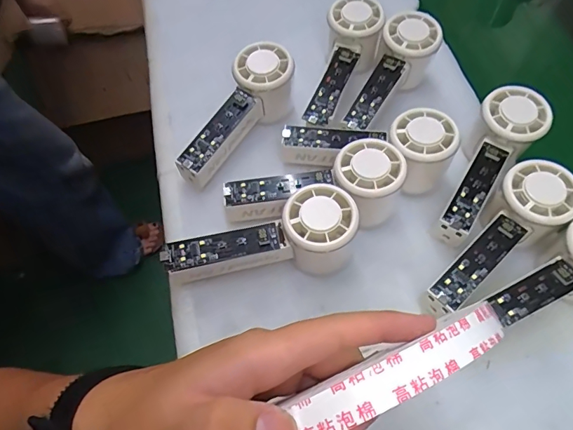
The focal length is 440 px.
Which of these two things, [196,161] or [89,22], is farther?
[89,22]

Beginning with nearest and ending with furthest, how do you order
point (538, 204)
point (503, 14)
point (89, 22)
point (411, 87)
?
point (538, 204) → point (411, 87) → point (503, 14) → point (89, 22)

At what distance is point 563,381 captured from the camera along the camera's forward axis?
34.2 cm

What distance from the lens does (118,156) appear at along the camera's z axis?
1.199 meters

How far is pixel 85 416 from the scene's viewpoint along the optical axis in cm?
20.1

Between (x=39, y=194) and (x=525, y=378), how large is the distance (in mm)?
714

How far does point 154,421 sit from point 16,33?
101.9 cm

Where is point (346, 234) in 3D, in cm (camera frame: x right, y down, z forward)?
(4.4, 1.5, 32.8)

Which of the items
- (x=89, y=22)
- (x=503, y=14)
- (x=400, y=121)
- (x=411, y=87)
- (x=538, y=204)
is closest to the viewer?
(x=538, y=204)

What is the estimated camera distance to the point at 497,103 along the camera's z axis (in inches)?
16.00

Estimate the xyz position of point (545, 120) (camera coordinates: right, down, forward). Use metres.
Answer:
(0.225, -0.082, 0.396)

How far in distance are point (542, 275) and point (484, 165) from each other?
107 mm

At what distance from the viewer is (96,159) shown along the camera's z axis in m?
1.175

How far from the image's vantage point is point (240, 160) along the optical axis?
450 mm

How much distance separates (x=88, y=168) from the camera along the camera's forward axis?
84.2 centimetres

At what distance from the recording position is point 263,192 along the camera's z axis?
1.224 ft

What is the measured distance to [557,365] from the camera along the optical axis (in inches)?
13.67

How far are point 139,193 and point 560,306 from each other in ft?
3.965

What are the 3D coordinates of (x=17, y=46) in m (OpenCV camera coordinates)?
(-0.588, -0.367, 0.942)

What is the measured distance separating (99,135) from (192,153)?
0.824 meters

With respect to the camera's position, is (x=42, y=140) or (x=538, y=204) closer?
(x=538, y=204)

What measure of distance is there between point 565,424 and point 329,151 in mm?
280
